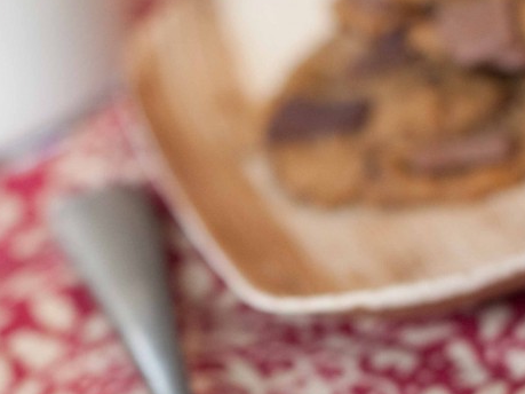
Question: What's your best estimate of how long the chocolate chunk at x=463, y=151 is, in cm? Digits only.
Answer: 2.2

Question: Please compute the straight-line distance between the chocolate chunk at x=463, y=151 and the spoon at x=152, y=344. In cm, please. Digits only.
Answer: 7.6

